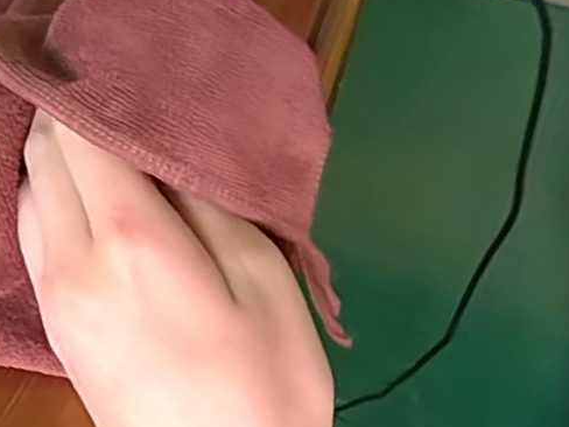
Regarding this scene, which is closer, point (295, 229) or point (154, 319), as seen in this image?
point (154, 319)

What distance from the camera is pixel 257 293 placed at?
0.616ft

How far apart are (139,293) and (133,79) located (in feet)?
0.180

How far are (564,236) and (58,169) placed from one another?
4.425 feet

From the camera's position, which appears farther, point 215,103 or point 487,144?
point 487,144

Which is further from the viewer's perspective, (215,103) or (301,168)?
(301,168)

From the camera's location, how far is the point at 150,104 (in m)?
0.184

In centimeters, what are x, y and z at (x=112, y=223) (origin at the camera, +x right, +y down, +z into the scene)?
(-4.2, 0.3, 17.9)

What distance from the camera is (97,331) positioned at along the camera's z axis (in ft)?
0.601

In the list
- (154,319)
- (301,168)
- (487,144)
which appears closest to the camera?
(154,319)

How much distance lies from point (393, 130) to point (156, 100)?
3.751 feet

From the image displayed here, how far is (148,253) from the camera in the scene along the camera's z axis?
0.179m

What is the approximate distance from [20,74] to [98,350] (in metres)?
0.076

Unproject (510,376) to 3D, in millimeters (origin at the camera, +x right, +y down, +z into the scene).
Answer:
(349, 256, 1258)

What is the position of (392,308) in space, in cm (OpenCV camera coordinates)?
(16.9, 15.3, 124.9)

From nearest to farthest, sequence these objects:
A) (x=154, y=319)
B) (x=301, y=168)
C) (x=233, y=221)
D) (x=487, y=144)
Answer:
(x=154, y=319)
(x=233, y=221)
(x=301, y=168)
(x=487, y=144)

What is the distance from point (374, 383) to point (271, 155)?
3.349 ft

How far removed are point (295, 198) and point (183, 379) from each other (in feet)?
0.208

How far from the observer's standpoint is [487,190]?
1.371 m

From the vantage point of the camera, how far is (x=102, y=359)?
185mm

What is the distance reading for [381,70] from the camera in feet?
4.083

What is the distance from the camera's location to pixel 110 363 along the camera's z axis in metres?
0.184

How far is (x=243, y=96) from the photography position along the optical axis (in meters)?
0.195
